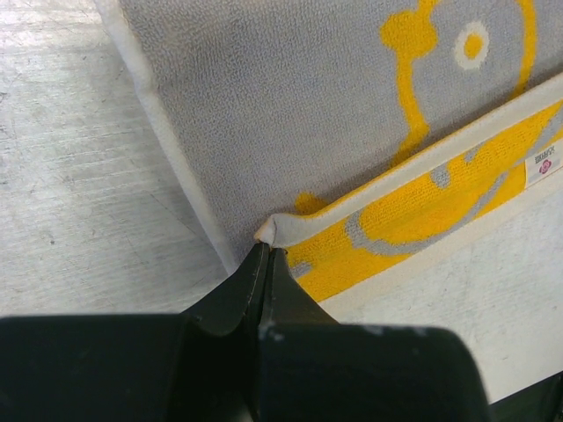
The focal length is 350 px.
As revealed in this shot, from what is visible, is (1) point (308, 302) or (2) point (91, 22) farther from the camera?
(2) point (91, 22)

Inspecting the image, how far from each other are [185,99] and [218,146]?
2.1 centimetres

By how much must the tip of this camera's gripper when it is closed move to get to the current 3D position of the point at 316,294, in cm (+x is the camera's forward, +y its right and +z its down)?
(2.8, 2.4, 2.4)

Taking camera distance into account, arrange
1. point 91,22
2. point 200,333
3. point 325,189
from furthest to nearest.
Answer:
1. point 325,189
2. point 91,22
3. point 200,333

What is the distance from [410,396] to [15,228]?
145 millimetres

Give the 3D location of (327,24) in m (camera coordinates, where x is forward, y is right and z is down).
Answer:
(0.129, 0.018, -0.072)

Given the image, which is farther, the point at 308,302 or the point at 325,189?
the point at 325,189

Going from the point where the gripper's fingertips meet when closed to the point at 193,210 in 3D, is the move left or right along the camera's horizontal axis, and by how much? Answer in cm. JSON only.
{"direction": "left", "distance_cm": 3.1}

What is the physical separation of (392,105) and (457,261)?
11.9 centimetres

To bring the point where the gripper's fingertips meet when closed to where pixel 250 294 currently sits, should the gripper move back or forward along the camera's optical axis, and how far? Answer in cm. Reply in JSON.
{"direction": "back", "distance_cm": 5.8}

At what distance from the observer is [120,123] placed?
12.3cm

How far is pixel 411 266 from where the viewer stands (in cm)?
19.8

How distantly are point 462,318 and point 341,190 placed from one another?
15.5cm

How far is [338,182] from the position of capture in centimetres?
15.8

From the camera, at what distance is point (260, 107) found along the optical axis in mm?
134

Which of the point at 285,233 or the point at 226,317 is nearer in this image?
the point at 226,317

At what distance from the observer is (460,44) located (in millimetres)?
150

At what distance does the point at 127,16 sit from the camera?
4.30 inches

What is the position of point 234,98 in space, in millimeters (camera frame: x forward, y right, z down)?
(129, -17, -43)

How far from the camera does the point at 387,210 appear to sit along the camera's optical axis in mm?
163

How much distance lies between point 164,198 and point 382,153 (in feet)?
0.321

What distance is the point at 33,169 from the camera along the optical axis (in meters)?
0.120

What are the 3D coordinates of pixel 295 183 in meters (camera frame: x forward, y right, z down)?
(0.151, 0.007, -0.014)

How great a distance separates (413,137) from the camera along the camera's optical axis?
161 millimetres

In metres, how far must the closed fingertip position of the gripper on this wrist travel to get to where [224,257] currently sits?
0.021

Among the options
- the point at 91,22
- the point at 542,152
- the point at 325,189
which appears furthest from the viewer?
the point at 542,152

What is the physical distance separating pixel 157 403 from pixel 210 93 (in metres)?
0.114
